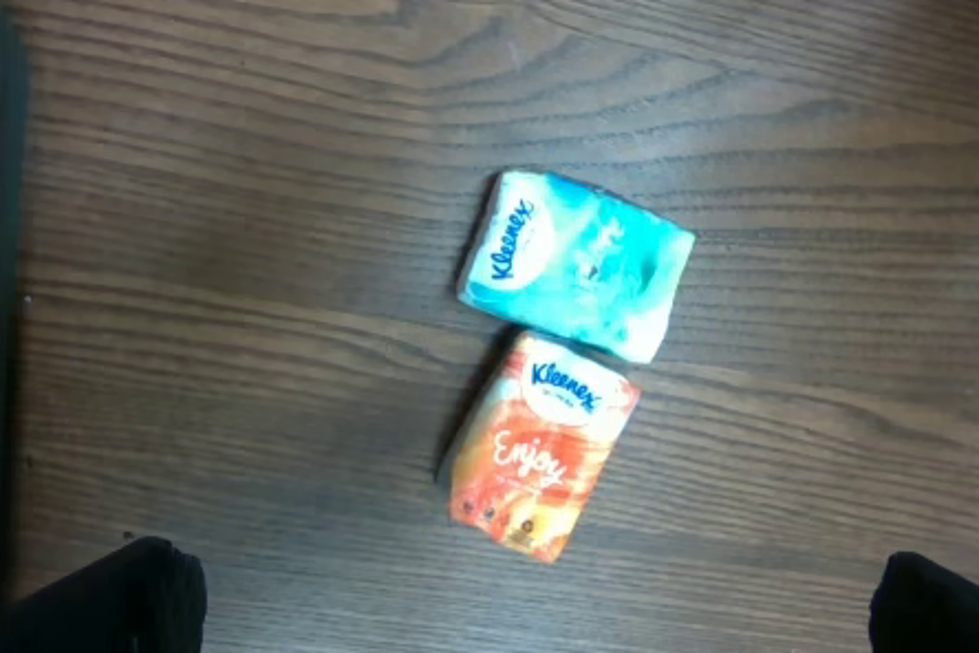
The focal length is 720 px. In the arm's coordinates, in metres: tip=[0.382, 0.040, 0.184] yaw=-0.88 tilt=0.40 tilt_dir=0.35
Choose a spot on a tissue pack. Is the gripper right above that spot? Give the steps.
Tissue pack: pixel (578, 259)
Spot straight below the gripper: (458, 377)
Error right in the picture ≈ 0.041 m
Error up in the picture ≈ 0.047 m
Picture right, in the arm's axes = (cos(yaw), sin(yaw)) = (cos(-0.88), sin(-0.88)) = (0.637, -0.771)
Picture up, in the arm's axes = (-sin(yaw), cos(yaw)) = (0.771, 0.637)
Move = error right * picture right + error up * picture up = 0.041 * (0.637, -0.771) + 0.047 * (0.771, 0.637) = (0.062, -0.002) m
Goal = tip + move = (0.382, 0.040) + (0.062, -0.002) = (0.444, 0.038) m
Distance to move = sqrt(0.062^2 + (-0.002)^2) = 0.062 m
Lined up (within 0.02 m)? 0.062 >= 0.02, so no
